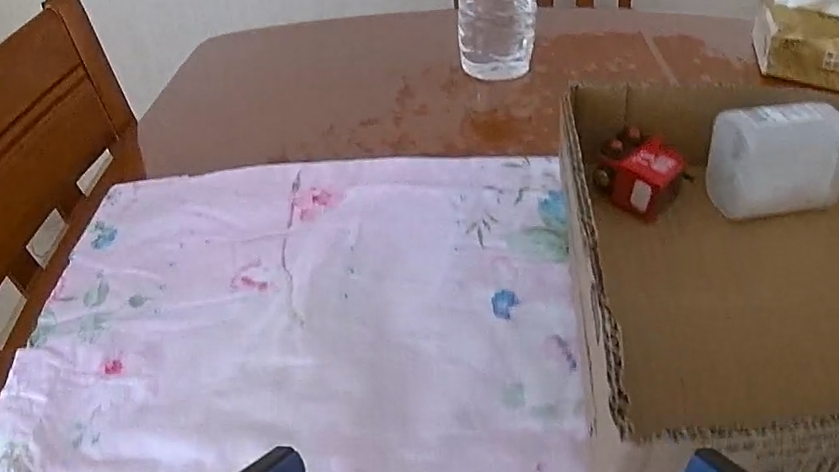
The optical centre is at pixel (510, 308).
If the camera's axes are x right, y up, z backward, what are the coordinates of the small red toy car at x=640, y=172 relative to the camera, in cm?
(8.0, 7.5, -33.8)
